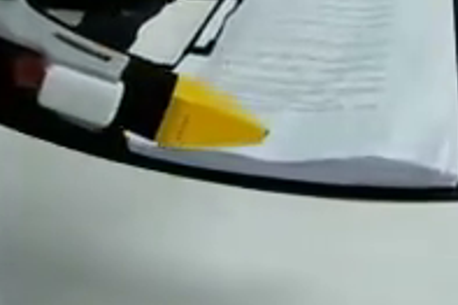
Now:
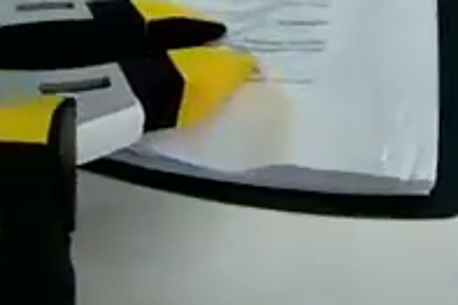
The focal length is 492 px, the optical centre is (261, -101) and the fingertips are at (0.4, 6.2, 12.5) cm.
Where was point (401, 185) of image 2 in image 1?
[436, 177]
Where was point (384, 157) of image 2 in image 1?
[425, 156]
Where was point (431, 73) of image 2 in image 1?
[454, 118]
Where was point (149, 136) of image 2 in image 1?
[239, 147]
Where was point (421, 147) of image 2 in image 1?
[450, 157]
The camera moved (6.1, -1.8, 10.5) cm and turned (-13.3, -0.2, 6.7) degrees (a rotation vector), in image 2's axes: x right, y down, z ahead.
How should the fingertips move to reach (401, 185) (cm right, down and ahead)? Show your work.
Match in image 1: (436, 177)
Lens distortion: too large to triangulate
Depth by eye ≈ 15.1 cm
Right of the camera ≈ 5.0 cm
Down from the camera ≈ 10.3 cm
Offset = (right, down, depth) − fingertips = (5.0, 10.3, 15.1) − (0.4, 6.2, 12.5) = (4.6, 4.1, 2.6) cm
If I closed now, would that point be between the fingertips? no
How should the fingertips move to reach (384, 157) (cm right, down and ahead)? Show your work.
Match in image 1: (425, 156)
Lens distortion: too large to triangulate
Depth by eye ≈ 15.5 cm
Right of the camera ≈ 4.4 cm
Down from the camera ≈ 9.2 cm
Offset = (right, down, depth) − fingertips = (4.4, 9.2, 15.5) − (0.4, 6.2, 12.5) = (4.0, 3.0, 3.0) cm
If I closed now, would that point be between the fingertips? no
